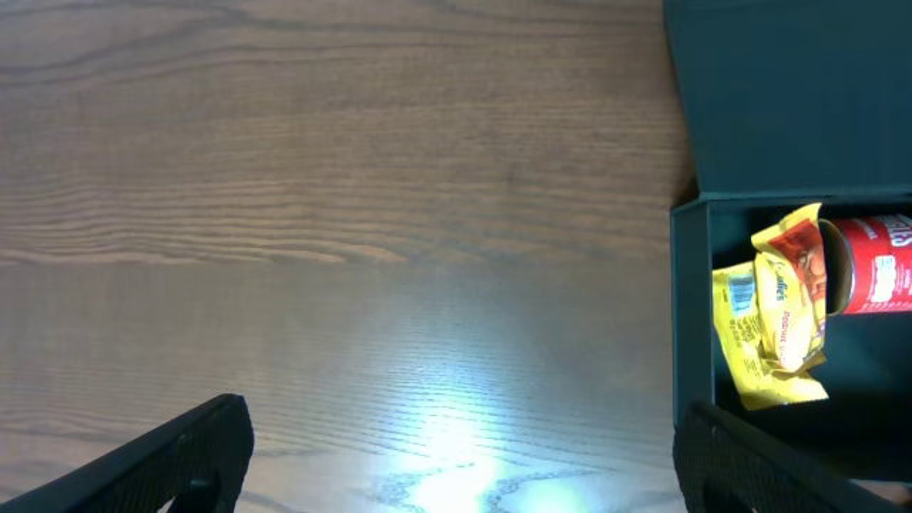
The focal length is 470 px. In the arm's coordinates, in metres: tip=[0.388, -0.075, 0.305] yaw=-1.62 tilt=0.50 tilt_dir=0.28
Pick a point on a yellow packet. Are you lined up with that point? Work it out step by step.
Yellow packet: at (790, 265)
Spot straight below the gripper: (519, 301)
Gap right in the picture ~ 0.180 m
Gap up in the picture ~ 0.034 m
Picture right, in the arm's axes = (cos(yaw), sin(yaw)) = (cos(-1.62), sin(-1.62)) = (-0.049, -0.999)
Picture up, in the arm's axes = (-sin(yaw), cos(yaw)) = (0.999, -0.049)
Move = gap right * picture right + gap up * picture up = 0.180 * (-0.049, -0.999) + 0.034 * (0.999, -0.049) = (0.025, -0.181) m
New position = tip + move = (0.388, -0.075) + (0.025, -0.181) = (0.413, -0.256) m
Length of the move = sqrt(0.025**2 + (-0.181)**2) = 0.183 m
Lined up (within 0.02 m)? 0.183 >= 0.02, so no
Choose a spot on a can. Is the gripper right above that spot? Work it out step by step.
Can: at (865, 241)
Spot straight below the gripper: (519, 301)
Gap right in the picture ~ 0.222 m
Gap up in the picture ~ 0.050 m
Picture right, in the arm's axes = (cos(yaw), sin(yaw)) = (cos(-1.62), sin(-1.62)) = (-0.049, -0.999)
Picture up, in the arm's axes = (-sin(yaw), cos(yaw)) = (0.999, -0.049)
Move = gap right * picture right + gap up * picture up = 0.222 * (-0.049, -0.999) + 0.050 * (0.999, -0.049) = (0.039, -0.224) m
New position = tip + move = (0.388, -0.075) + (0.039, -0.224) = (0.427, -0.299) m
Length of the move = sqrt(0.039**2 + (-0.224)**2) = 0.227 m
Lined up (within 0.02 m)? 0.227 >= 0.02, so no
